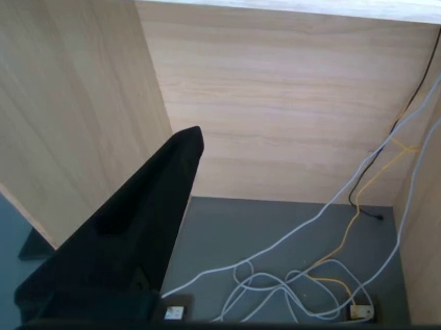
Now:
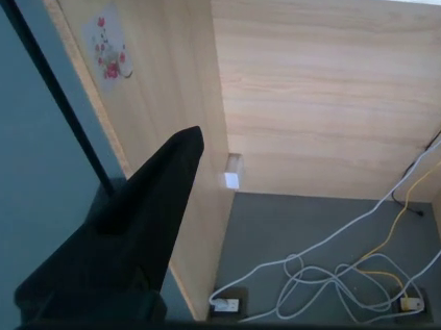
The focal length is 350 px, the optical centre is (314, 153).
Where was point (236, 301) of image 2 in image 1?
[180, 308]
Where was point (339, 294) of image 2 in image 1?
[287, 301]
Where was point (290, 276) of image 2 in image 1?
[238, 283]
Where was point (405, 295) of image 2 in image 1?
[353, 302]
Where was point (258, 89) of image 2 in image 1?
[197, 91]
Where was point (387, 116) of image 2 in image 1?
[333, 119]
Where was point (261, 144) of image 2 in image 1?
[209, 147]
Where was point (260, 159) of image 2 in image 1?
[211, 163]
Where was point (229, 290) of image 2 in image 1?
[173, 298]
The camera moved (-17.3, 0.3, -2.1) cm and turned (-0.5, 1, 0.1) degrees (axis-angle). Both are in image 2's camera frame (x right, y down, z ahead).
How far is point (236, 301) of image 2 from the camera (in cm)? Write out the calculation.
In image 1: (180, 308)
Lens distortion: small
With the camera's turn undone = (180, 308) rotated by (0.5, -1, -0.1) degrees = (174, 306)
Shift in x = 174 - 236 = -62 px
Pixels from centre = 174 - 314 = -140 px
Depth = (focal length * move right - pixels from centre * move ahead) / shift = (350 * (-17.3) - (-140) * (-2.1)) / (-62) = (-6055 - 294) / (-62) = -6349 / (-62) = 102.4 cm
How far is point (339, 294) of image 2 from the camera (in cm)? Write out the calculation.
In image 1: (287, 301)
Lens distortion: small
With the camera's turn undone = (287, 301) rotated by (0.5, -1, -0.1) degrees = (281, 298)
Shift in x = 281 - 339 = -58 px
Pixels from centre = 281 - 314 = -33 px
Depth = (focal length * move right - pixels from centre * move ahead) / shift = (350 * (-17.3) - (-33) * (-2.1)) / (-58) = (-6055 - 69.3) / (-58) = -6124.3 / (-58) = 105.6 cm
